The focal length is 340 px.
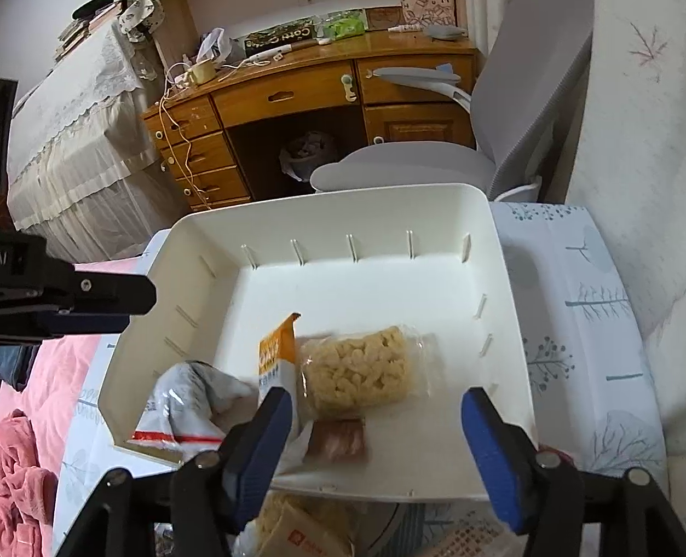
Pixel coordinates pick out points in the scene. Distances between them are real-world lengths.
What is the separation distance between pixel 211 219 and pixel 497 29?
30.87 inches

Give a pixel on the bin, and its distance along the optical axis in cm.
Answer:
(448, 312), 29.7 cm

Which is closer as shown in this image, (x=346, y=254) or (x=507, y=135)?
(x=346, y=254)

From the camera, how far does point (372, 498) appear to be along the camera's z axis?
0.464ft

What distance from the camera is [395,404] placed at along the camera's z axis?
248 mm

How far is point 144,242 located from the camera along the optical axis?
1420 mm

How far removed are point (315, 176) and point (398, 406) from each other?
12.78 inches

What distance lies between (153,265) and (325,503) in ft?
0.866

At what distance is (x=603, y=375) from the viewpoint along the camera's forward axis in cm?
22.1

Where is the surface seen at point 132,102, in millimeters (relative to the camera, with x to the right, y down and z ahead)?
(-903, -758, 1068)

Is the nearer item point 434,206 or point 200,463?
point 200,463

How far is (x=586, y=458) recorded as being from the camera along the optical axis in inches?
7.22

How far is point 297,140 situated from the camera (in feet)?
4.979

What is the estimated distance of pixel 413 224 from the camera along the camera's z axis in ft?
1.032

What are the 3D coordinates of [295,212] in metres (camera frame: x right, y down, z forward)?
(-0.047, -0.064, 0.320)

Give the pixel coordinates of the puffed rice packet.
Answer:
(359, 372)

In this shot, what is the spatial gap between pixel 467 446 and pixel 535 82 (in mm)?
486

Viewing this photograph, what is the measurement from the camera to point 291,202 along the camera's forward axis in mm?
311

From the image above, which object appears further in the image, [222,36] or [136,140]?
[136,140]

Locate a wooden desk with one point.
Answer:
[321, 88]
